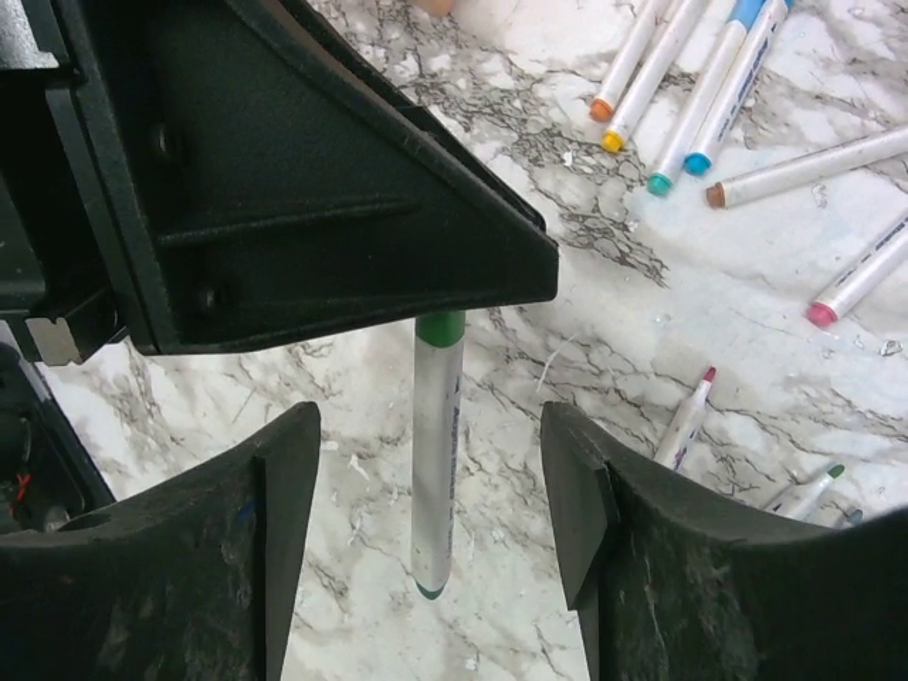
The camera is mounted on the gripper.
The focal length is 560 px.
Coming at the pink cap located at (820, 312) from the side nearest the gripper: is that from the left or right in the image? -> Left
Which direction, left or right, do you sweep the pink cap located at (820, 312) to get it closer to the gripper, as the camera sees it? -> Left
